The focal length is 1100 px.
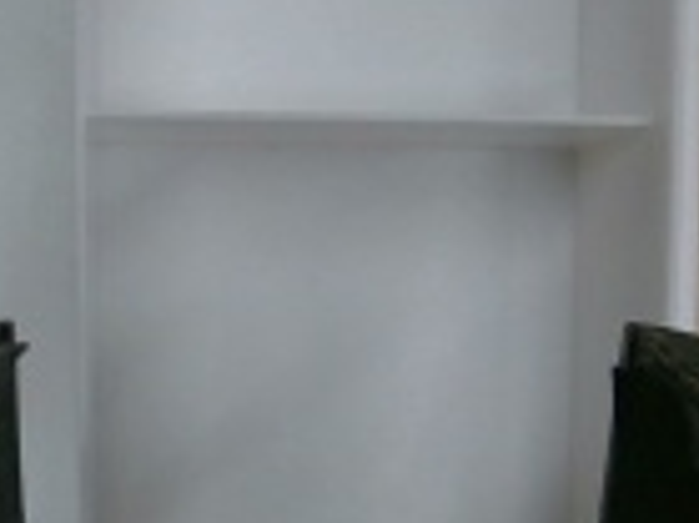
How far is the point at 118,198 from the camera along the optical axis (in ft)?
0.532

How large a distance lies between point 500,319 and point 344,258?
0.085 feet

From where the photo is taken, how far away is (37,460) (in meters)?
0.159

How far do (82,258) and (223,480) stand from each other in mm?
42

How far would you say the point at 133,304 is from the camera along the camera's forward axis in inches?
6.38

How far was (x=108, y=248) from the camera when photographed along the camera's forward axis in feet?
0.531

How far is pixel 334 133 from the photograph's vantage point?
16.0 centimetres

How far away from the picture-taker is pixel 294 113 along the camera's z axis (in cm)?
15.3

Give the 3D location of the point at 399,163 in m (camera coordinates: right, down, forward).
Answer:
(0.007, -0.015, 0.170)

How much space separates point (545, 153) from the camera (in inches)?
6.84

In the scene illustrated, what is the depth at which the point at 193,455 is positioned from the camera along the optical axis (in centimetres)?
16.3

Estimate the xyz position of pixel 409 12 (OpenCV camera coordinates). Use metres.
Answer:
(0.008, -0.037, 0.171)

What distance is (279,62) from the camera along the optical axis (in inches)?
6.57

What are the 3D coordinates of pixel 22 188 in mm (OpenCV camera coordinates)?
(-49, -11, 160)

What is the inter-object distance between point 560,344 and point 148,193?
6.8cm
